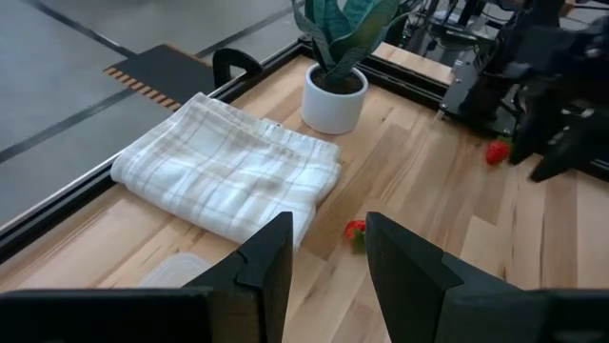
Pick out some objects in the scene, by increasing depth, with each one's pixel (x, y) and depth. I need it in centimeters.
white plaid cloth: [218, 168], 38.7 cm
potted plant: [335, 90], 46.6 cm

